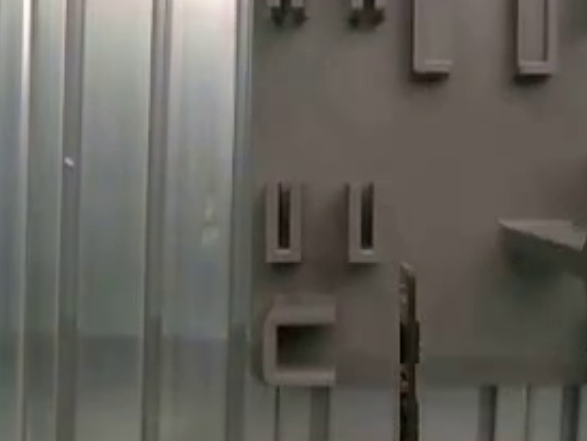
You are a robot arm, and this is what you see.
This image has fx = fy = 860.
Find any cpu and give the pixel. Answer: I can't tell, because I don't see any cpu.
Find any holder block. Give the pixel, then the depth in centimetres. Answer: column 487, row 127, 38.6 cm
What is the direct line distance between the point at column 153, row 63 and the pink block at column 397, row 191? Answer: I can't tell, because I don't see any pink block.
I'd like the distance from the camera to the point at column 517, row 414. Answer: The depth is 40.0 cm.
